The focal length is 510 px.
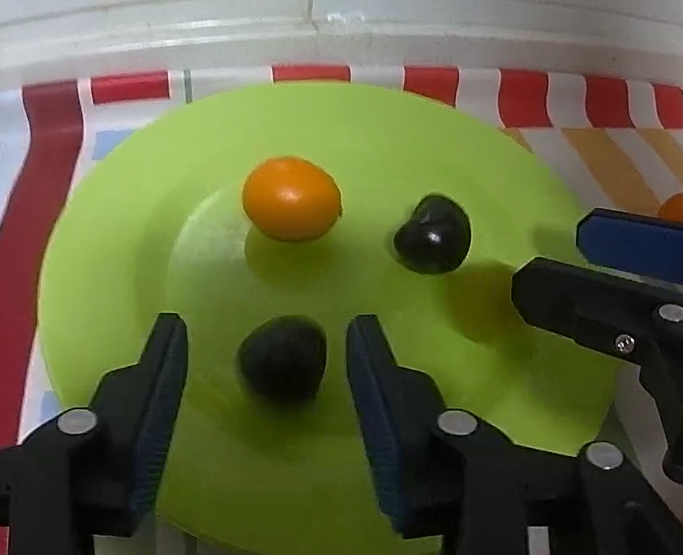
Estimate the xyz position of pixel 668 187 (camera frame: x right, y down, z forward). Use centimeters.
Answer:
(20.4, -4.5, 26.2)

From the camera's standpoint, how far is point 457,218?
18.4cm

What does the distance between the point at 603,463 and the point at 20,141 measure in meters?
0.282

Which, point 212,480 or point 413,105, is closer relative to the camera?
point 212,480

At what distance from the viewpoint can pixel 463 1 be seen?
25.5 centimetres

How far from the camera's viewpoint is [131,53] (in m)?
0.220

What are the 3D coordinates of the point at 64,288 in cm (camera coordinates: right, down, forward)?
(-9.5, 0.6, 15.7)

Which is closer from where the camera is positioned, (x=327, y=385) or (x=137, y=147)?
(x=327, y=385)

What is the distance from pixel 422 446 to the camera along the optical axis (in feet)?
0.270

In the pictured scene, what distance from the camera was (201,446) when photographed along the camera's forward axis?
0.449 ft

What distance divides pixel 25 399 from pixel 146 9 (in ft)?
0.640

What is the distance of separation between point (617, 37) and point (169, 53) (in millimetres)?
298

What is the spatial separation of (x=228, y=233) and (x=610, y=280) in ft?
0.464

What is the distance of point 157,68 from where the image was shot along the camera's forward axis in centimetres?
23.0

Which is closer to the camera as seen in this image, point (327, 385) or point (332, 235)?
point (327, 385)

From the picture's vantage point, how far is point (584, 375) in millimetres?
161

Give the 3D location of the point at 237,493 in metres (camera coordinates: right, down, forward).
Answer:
(-0.026, 0.060, 0.128)

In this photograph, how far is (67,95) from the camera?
0.721 feet

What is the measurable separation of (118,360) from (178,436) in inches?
1.28

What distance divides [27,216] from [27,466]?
0.175 meters

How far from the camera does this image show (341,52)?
0.819ft

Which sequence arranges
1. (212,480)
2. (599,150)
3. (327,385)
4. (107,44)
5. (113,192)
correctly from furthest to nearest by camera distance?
(599,150) → (107,44) → (113,192) → (327,385) → (212,480)

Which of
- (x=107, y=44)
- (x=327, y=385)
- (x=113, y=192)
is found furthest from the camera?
(x=107, y=44)
